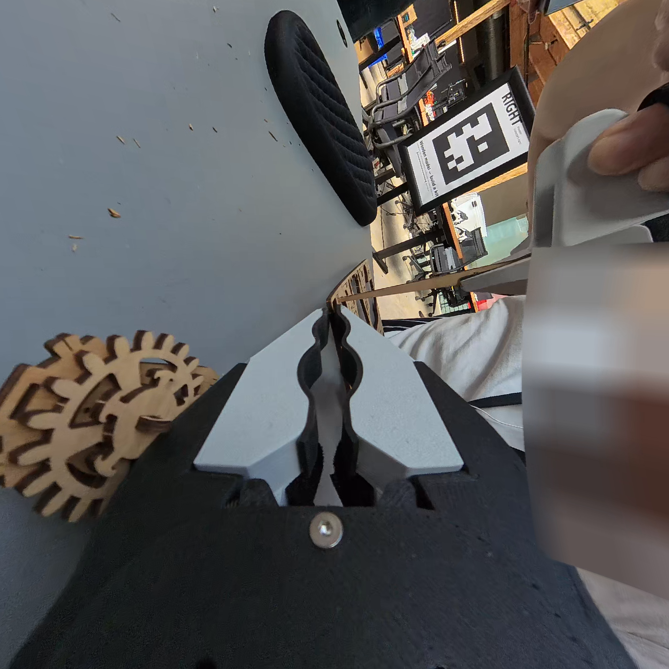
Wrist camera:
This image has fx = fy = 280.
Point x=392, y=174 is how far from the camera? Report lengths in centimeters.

250.0 cm, roughly.

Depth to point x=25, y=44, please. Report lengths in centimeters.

Roughly 8.3 cm.

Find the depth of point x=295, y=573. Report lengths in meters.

Somewhere near 0.045 m.

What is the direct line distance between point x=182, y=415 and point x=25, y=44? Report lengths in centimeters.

Around 11.9 cm, point to point.

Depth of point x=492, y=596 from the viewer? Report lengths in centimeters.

Roughly 4.3 cm from the viewpoint.

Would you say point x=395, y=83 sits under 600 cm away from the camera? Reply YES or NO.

YES

